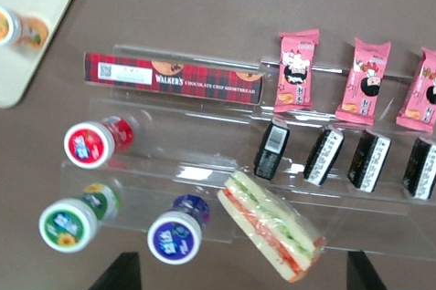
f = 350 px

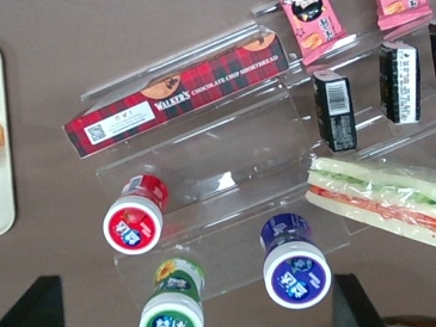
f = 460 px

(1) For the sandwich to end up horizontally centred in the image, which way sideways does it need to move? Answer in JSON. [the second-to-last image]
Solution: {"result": "left"}
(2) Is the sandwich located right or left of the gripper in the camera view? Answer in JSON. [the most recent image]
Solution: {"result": "right"}
